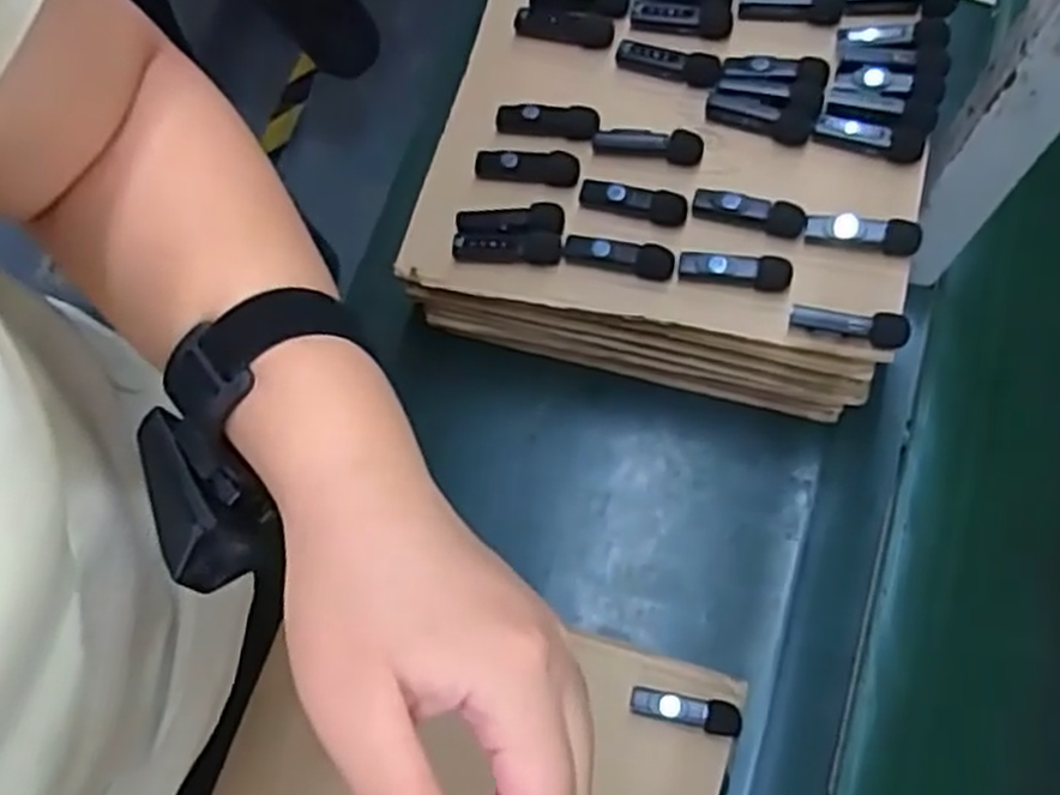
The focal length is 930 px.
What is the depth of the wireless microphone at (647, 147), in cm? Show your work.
Opposite edges: (593, 136), (704, 152)
Physical size parallel to the image plane: about 6.8 cm
Size in pixels = sqrt((704 - 593)^2 + (152 - 136)^2) = 112 px
Distance = focal length * physical size / size in pixels = 930 * 6.8 / 112 = 56.5 cm
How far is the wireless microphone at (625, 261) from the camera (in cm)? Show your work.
Opposite edges: (563, 248), (674, 266)
Physical size parallel to the image plane: about 6.7 cm
Size in pixels = sqrt((674 - 563)^2 + (266 - 248)^2) = 112 px
Distance = focal length * physical size / size in pixels = 930 * 6.7 / 112 = 55.6 cm
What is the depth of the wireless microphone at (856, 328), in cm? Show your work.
Opposite edges: (789, 325), (910, 333)
Physical size parallel to the image plane: about 6.8 cm
Size in pixels = sqrt((910 - 789)^2 + (333 - 325)^2) = 121 px
Distance = focal length * physical size / size in pixels = 930 * 6.8 / 121 = 52.3 cm
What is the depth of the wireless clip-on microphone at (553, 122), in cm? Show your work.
Opposite edges: (495, 120), (599, 124)
Physical size parallel to the image plane: about 6.6 cm
Size in pixels = sqrt((599 - 495)^2 + (124 - 120)^2) = 104 px
Distance = focal length * physical size / size in pixels = 930 * 6.6 / 104 = 59.0 cm
